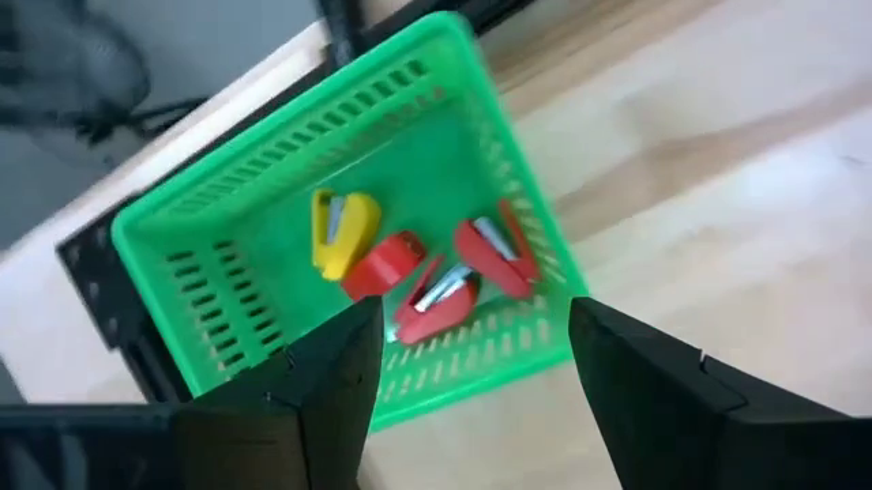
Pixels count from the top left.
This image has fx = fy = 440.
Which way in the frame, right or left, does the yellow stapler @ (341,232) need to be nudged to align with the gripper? right
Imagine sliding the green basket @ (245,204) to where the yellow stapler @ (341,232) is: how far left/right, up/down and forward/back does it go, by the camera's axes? 45 millimeters to the right; 13 millimeters down; 10 millimeters back
